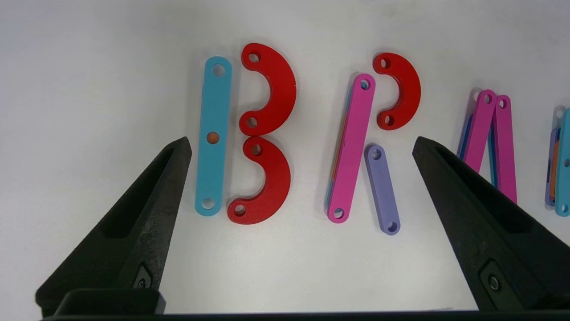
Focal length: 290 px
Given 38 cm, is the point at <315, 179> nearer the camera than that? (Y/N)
Y
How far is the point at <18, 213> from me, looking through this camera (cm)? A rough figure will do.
20 cm
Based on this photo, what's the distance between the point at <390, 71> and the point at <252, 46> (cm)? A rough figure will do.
13 cm
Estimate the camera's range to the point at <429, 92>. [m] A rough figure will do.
0.27 m
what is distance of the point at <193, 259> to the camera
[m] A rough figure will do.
0.23 m
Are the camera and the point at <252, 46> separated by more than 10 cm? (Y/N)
Y
